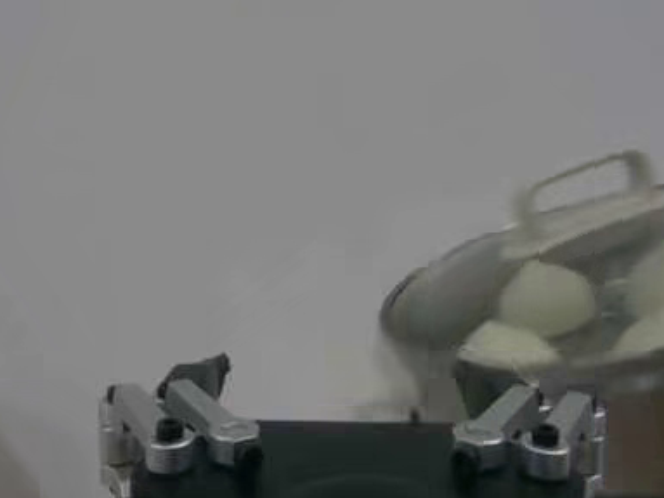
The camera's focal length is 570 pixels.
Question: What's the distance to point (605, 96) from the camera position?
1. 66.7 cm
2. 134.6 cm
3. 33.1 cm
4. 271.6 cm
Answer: 1. 66.7 cm

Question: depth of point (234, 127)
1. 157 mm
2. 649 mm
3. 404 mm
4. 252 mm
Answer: 2. 649 mm

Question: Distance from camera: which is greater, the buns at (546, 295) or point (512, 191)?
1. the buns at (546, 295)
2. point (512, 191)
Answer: 2. point (512, 191)

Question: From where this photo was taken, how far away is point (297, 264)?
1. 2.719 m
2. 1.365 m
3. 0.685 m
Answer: 3. 0.685 m

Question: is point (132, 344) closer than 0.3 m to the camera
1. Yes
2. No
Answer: 2. No

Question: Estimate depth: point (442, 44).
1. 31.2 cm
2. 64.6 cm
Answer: 2. 64.6 cm

